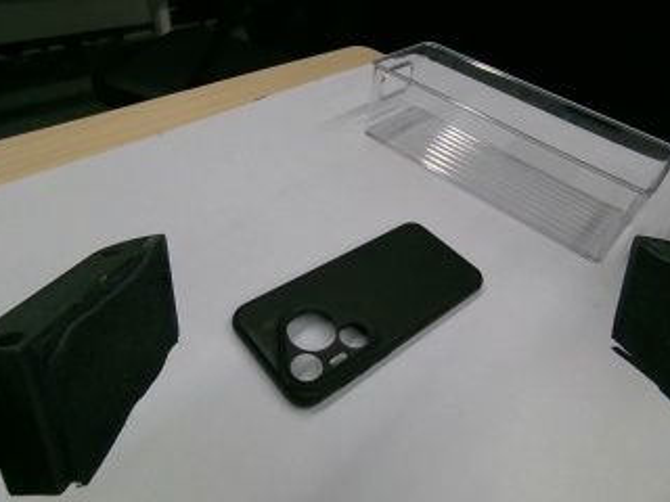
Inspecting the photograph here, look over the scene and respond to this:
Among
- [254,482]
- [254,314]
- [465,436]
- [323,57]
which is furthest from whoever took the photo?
[323,57]

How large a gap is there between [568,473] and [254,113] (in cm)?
40.4

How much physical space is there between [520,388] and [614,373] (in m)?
0.070

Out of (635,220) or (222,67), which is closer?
(635,220)

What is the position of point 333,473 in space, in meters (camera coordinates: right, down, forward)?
(0.000, 0.108, 0.219)

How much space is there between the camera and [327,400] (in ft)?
0.810

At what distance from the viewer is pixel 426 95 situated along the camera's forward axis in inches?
15.23

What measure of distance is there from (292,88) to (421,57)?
0.175 metres

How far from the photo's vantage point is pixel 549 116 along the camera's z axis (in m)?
0.412

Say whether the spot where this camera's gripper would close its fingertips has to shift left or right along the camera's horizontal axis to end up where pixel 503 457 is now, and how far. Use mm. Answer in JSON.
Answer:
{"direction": "right", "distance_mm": 71}

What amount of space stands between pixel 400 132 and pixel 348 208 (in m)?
0.117

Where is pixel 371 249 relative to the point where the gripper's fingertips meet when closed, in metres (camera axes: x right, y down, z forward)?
(0.009, -0.007, 0.213)

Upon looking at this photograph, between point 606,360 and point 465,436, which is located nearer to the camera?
point 465,436

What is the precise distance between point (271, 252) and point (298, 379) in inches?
4.35

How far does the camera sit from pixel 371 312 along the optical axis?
0.282 m

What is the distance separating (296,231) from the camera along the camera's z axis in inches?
13.56

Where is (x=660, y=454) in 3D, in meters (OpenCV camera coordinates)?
(0.182, 0.114, 0.240)

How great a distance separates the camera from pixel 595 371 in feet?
0.908

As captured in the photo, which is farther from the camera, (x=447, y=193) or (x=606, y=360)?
(x=447, y=193)

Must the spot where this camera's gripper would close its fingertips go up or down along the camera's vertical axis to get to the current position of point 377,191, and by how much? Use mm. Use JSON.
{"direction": "up", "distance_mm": 58}

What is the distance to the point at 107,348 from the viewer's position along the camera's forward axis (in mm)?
64

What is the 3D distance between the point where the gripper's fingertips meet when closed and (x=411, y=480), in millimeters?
153

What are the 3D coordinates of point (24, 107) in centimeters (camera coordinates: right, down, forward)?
(-106.9, -49.6, 162.3)

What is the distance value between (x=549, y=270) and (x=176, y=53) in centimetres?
101.2

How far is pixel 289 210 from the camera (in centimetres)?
36.1

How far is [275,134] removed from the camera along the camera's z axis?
0.442 metres

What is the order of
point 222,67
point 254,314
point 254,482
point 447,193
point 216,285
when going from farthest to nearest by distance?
point 222,67 → point 447,193 → point 216,285 → point 254,314 → point 254,482
